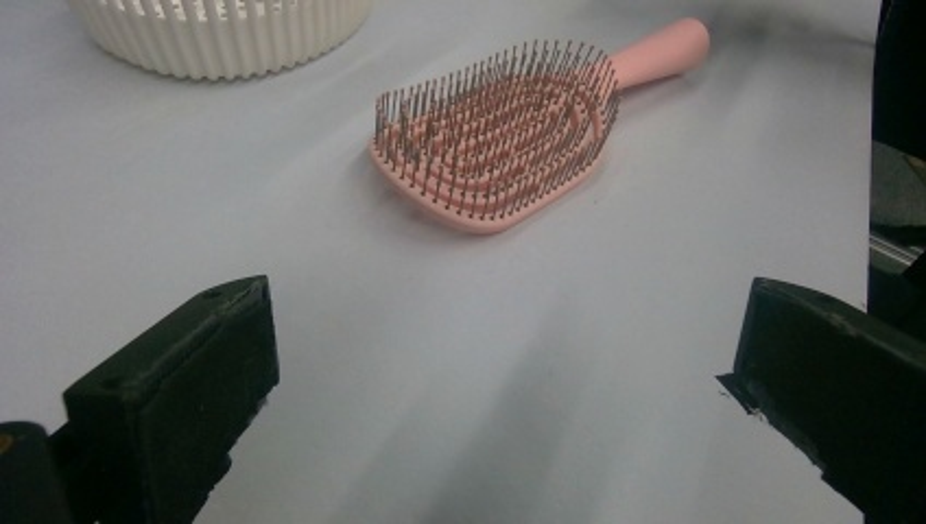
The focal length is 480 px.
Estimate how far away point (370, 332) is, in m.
0.163
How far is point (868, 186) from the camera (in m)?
0.257
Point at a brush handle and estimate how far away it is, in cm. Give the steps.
Pixel: (669, 51)
Edges: (653, 33), (670, 76)
Size in the image = √((670 − 653)² + (76 − 33)²) = 46 px
Real size ≈ 2.5 cm
Distance from the camera = focal length × real size / size in the image = 480 × 2.5 / 46 = 26.1 cm
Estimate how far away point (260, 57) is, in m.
0.220
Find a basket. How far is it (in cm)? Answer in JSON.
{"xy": [188, 38], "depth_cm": 20.0}
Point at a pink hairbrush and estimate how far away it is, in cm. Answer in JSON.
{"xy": [490, 136], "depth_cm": 21.5}
